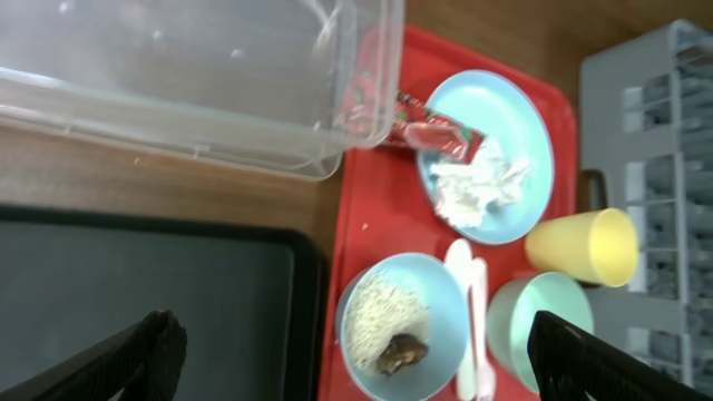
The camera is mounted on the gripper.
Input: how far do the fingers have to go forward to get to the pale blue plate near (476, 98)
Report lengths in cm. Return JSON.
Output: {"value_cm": 33.7}
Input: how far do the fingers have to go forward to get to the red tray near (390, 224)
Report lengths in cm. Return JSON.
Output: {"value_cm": 22.8}
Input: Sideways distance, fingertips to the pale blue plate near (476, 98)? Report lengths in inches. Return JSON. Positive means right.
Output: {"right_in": 5.2}
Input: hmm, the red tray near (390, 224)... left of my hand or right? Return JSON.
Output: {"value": "right"}
